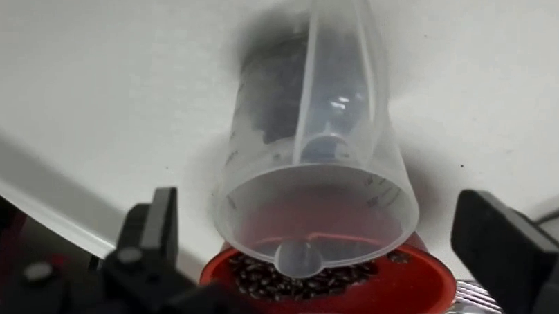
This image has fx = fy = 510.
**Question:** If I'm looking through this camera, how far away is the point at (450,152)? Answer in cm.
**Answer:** 31.5 centimetres

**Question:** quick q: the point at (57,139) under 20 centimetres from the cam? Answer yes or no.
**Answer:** no

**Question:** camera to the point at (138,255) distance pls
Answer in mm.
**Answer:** 111 millimetres

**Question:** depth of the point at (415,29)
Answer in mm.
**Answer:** 246 millimetres

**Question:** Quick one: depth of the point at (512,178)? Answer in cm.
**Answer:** 33.3 centimetres

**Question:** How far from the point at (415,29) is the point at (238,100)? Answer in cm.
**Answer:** 8.9 centimetres

